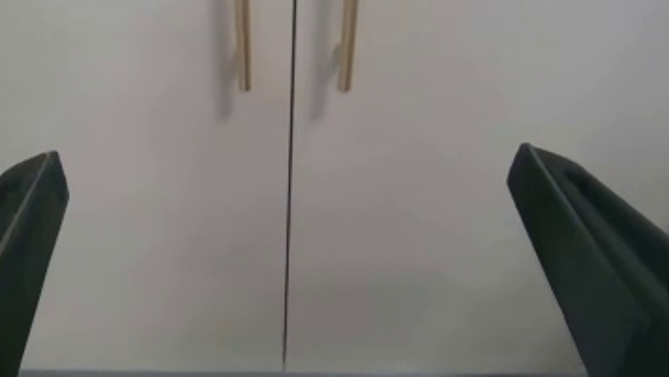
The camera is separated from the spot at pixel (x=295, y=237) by 63.2 centimeters.
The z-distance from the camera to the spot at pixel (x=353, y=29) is 45.2 centimeters.
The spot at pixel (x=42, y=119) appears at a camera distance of 50.8 centimeters.
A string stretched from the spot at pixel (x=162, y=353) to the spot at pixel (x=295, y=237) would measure 26.7 centimeters.
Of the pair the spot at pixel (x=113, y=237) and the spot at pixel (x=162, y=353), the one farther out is the spot at pixel (x=162, y=353).
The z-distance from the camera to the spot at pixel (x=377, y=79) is 51.8 centimeters.
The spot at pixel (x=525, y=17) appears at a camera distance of 49.4 centimeters.
